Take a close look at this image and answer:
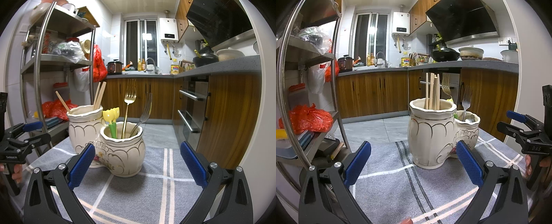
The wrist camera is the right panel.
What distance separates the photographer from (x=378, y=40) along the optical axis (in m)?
1.753

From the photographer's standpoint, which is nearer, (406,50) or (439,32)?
(439,32)

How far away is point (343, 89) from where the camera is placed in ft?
4.173

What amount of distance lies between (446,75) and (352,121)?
146.1 cm

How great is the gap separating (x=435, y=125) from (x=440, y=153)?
0.055m

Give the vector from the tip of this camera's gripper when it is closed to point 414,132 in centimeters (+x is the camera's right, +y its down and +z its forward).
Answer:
(0.3, -0.2, 4.6)

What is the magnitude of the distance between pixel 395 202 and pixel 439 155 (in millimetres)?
116

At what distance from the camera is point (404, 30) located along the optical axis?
5.221 feet

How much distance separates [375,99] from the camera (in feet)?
4.948

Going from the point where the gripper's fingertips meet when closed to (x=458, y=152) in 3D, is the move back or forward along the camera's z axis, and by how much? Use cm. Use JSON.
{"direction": "back", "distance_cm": 2.6}

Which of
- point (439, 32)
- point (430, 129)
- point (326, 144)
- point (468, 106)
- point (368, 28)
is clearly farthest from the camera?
point (368, 28)

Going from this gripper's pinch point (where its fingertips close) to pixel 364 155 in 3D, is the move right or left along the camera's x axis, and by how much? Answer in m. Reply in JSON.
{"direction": "left", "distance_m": 0.048}

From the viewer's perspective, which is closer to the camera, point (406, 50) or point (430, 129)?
point (430, 129)

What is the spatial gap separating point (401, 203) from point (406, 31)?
2276 millimetres

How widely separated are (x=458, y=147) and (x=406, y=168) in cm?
13.9

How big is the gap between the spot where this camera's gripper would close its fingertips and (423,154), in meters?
0.065

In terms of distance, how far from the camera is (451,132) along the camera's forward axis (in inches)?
6.79

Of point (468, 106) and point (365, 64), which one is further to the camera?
point (365, 64)

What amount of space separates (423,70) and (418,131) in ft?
3.517

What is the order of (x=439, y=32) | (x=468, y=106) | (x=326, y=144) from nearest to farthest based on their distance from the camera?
(x=468, y=106), (x=326, y=144), (x=439, y=32)

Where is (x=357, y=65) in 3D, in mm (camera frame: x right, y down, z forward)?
(-1056, -928, 1711)

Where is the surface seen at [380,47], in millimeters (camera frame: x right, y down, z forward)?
(-667, -1343, 1821)

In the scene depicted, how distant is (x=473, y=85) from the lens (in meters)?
0.536

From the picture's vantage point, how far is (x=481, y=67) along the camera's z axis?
43.7cm

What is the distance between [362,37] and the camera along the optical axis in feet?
5.214

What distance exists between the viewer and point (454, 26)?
914mm

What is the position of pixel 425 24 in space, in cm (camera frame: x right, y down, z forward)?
(19.1, -136.4, 119.6)
